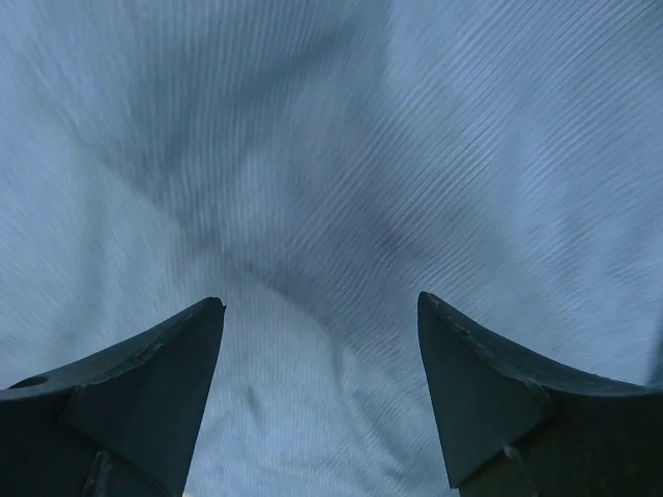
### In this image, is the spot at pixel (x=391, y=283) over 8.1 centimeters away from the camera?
yes

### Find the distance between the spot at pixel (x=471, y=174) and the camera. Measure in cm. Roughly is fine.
About 16 centimeters.

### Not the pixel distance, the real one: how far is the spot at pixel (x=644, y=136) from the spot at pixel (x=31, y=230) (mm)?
I get 247 millimeters.

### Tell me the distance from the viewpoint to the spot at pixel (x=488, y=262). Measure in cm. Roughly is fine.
Around 17 centimeters.

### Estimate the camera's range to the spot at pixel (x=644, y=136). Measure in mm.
About 151 millimeters from the camera.

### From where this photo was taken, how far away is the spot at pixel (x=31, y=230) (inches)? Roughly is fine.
About 7 inches from the camera.

